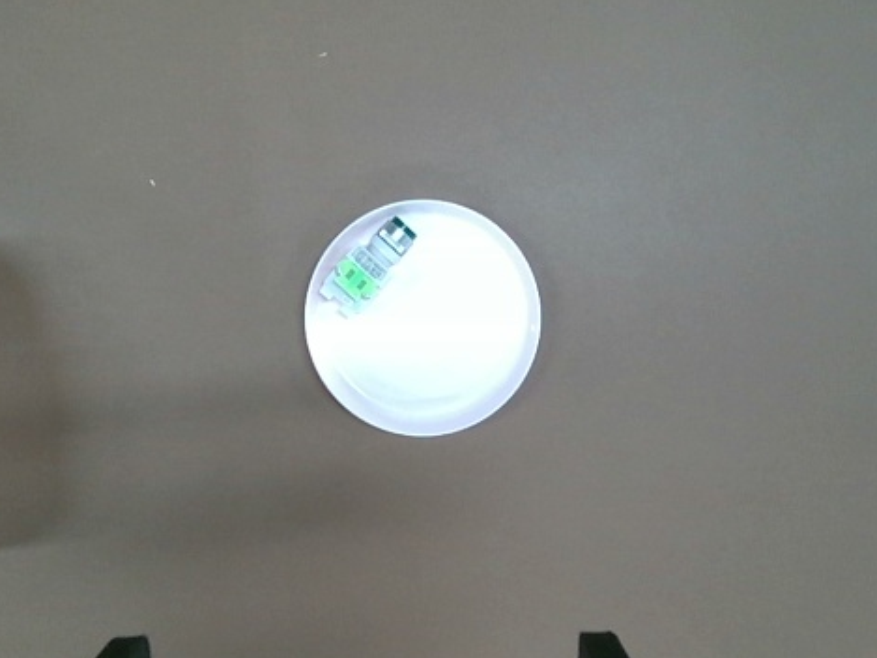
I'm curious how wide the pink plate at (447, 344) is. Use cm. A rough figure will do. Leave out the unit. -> 19
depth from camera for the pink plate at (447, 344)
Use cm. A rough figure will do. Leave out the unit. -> 58
